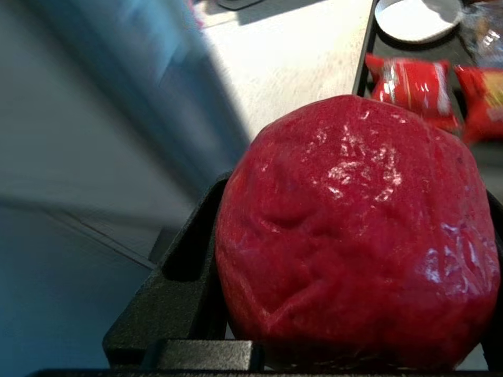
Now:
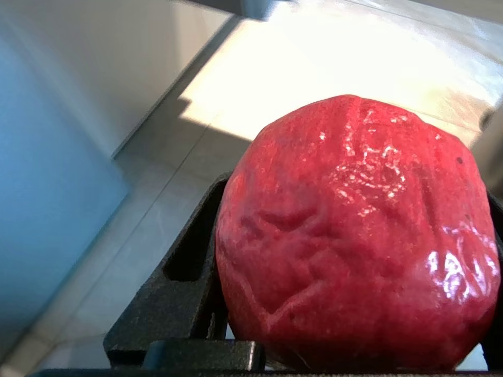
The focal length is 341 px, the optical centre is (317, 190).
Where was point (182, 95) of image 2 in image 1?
hidden
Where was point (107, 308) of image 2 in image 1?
out of view
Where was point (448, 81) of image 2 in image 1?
hidden
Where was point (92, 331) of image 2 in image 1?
out of view
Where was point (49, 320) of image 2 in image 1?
out of view
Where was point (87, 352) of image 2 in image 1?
out of view
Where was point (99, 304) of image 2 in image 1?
out of view
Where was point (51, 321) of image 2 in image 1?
out of view
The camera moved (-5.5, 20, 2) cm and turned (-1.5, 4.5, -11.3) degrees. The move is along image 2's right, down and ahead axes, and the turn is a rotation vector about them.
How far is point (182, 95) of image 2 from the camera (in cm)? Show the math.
In image 1: hidden, so can't triangulate
Depth ≈ 135.7 cm
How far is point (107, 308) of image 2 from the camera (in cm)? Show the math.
In image 1: out of view, so can't triangulate
Depth ≈ 93.8 cm
